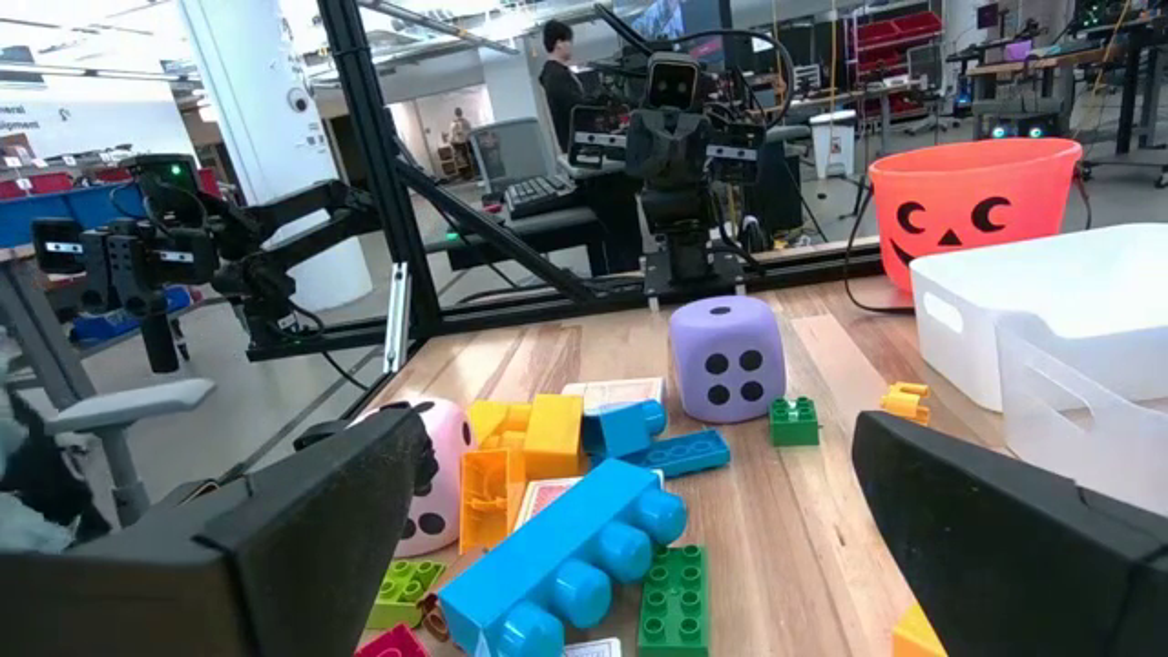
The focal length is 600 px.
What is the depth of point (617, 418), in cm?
41.0
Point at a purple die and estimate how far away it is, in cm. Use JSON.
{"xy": [725, 358], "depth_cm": 44.6}
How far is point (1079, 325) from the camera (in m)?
0.490
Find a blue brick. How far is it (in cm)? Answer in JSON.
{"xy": [555, 552], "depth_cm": 28.9}
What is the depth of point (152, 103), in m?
4.354
